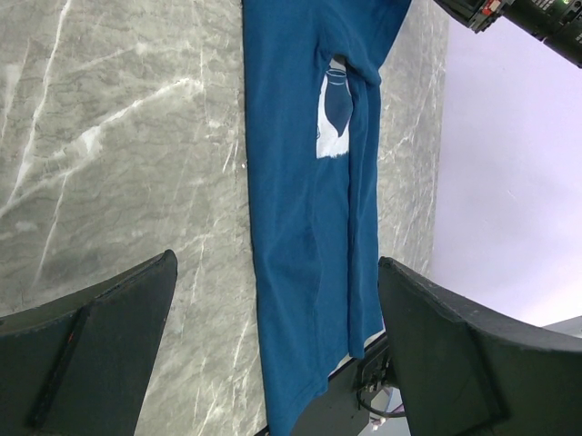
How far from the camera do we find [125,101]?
210 millimetres

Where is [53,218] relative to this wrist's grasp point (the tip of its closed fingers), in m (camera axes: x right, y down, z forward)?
(-0.119, -0.019, 0.036)

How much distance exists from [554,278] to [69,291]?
792 mm

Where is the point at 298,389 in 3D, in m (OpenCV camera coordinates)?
(0.010, 0.179, 0.376)

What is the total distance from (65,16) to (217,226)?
15.7 cm

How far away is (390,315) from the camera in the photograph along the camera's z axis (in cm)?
13.0

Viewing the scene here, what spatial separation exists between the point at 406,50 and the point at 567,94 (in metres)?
0.34

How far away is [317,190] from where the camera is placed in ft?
1.25

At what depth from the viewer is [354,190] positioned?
1.424 ft

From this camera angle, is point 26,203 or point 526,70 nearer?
point 26,203

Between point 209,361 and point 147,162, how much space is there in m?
0.16

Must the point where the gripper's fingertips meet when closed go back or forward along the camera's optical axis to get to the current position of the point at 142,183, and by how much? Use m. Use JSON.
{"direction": "forward", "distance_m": 0.074}

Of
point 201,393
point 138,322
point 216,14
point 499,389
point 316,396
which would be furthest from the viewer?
point 316,396

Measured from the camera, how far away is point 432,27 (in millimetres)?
644

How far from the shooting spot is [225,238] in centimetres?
28.5

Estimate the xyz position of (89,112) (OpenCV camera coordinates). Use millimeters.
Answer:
(-111, -60, 195)

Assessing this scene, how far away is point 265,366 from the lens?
0.34 meters

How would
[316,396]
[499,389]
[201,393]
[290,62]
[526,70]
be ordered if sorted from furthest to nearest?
[526,70], [316,396], [290,62], [201,393], [499,389]

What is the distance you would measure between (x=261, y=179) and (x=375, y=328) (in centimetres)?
32.5

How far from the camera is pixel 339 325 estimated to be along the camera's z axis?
45.1 centimetres

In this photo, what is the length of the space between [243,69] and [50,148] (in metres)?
0.16

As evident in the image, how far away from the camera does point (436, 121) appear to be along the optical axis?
718 mm

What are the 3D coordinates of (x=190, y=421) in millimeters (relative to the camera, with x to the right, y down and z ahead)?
(-77, 156, 274)

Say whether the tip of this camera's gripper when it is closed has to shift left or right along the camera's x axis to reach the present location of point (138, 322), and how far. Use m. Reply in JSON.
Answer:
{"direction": "left", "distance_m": 0.043}

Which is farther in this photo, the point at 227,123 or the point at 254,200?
the point at 254,200

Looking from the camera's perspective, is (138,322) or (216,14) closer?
(138,322)

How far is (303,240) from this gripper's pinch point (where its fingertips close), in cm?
21.5
